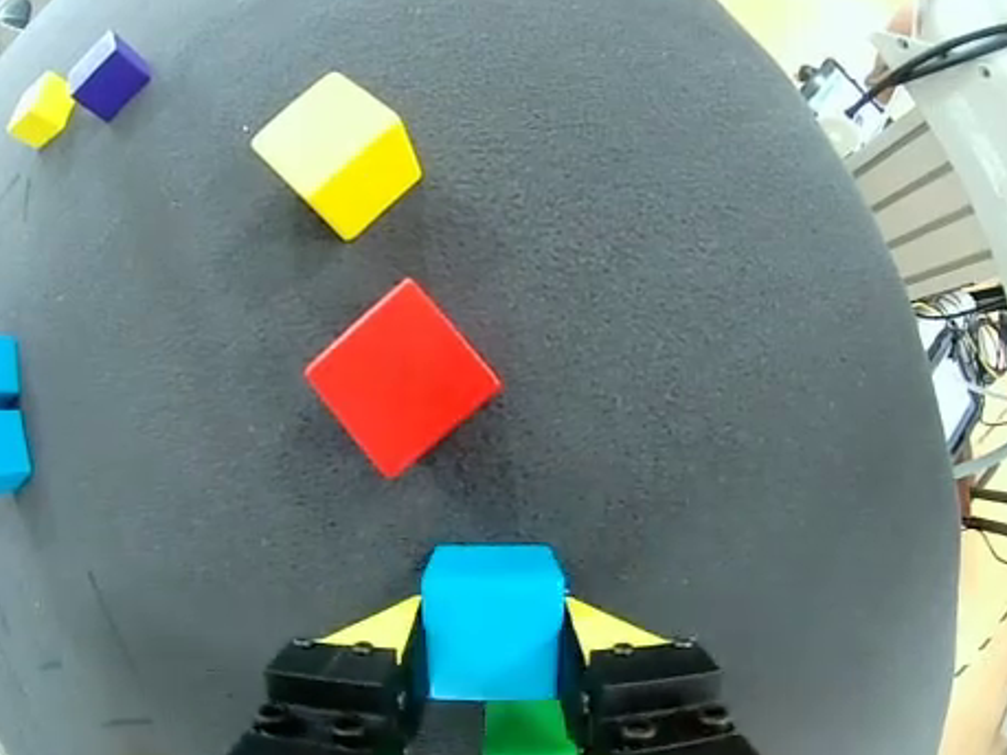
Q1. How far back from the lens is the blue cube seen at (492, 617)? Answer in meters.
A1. 0.095 m

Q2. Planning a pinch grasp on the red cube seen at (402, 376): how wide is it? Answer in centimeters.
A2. 3.0 cm

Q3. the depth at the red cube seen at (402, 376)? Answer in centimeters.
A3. 9.0 cm

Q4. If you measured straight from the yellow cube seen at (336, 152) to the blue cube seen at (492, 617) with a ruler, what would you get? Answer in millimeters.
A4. 110 mm

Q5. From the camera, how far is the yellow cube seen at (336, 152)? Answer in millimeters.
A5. 88 mm

